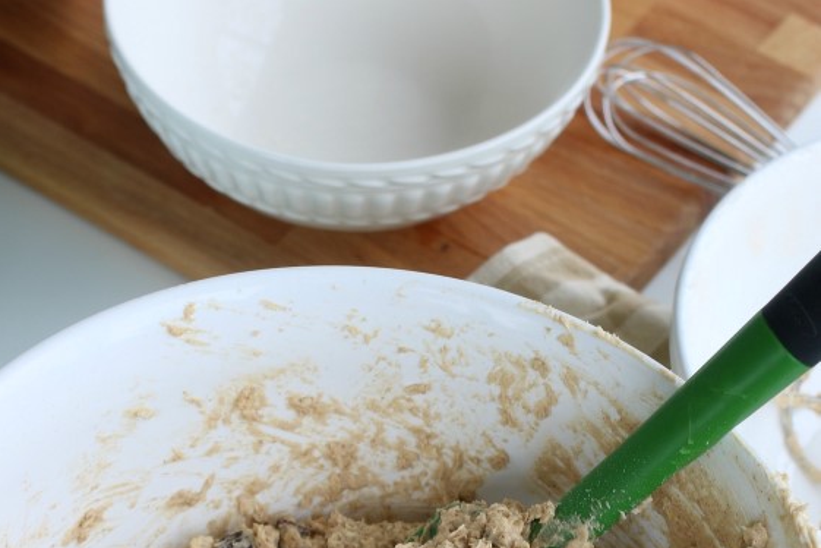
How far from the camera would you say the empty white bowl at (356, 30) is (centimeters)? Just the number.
71.9

